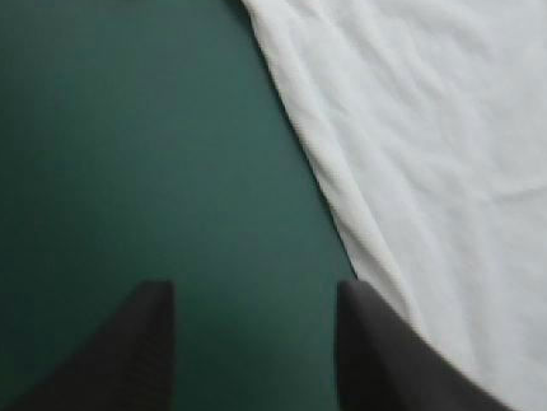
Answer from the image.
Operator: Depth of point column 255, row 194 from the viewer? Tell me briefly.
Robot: Roughly 13.7 inches from the viewpoint.
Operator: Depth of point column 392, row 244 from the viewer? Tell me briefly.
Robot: Roughly 13.6 inches from the viewpoint.
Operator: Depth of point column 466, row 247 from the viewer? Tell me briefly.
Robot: Roughly 13.7 inches from the viewpoint.
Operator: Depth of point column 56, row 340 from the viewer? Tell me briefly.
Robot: Roughly 12.8 inches from the viewpoint.
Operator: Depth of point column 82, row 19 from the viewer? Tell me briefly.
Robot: Roughly 14.3 inches from the viewpoint.
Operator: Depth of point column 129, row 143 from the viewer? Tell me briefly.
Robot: Roughly 13.7 inches from the viewpoint.
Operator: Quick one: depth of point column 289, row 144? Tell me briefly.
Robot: Approximately 14.0 inches.
